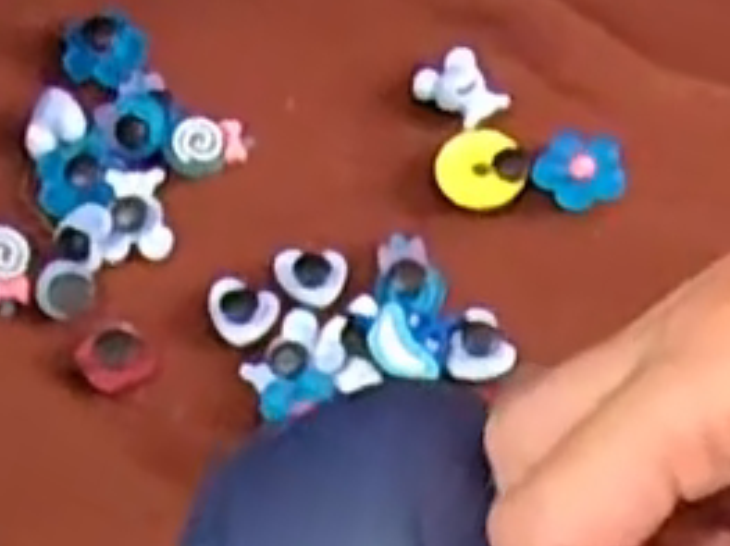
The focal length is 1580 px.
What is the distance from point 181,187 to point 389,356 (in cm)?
8.6

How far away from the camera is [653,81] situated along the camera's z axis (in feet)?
1.53

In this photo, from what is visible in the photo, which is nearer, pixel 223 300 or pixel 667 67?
pixel 223 300

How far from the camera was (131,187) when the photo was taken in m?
0.45

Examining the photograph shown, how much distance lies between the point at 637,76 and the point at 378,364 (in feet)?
0.41

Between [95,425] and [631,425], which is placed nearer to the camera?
[631,425]

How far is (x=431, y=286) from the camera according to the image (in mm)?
435

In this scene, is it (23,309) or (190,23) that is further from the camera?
(190,23)

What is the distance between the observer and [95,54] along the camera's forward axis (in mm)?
476

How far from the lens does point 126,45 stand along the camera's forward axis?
0.48 metres

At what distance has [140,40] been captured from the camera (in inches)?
18.85

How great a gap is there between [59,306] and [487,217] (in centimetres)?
12.1

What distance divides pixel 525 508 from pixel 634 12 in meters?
0.26

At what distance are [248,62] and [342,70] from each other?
0.03 meters

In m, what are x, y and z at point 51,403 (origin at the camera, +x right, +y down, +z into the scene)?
(-0.085, 0.035, 0.426)

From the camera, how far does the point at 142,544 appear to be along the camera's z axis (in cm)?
40.0

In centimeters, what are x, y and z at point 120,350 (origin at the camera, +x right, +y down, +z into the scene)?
(-6.6, 2.1, 42.5)

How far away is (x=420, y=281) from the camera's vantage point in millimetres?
433

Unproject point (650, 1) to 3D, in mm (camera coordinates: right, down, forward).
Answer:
(86, -82, 479)

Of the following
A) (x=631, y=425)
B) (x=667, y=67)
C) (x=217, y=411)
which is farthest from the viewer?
(x=667, y=67)

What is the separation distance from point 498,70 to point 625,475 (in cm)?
25.3

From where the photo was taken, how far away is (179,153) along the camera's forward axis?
17.82 inches

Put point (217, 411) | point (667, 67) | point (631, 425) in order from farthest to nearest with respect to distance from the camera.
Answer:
point (667, 67) > point (217, 411) > point (631, 425)
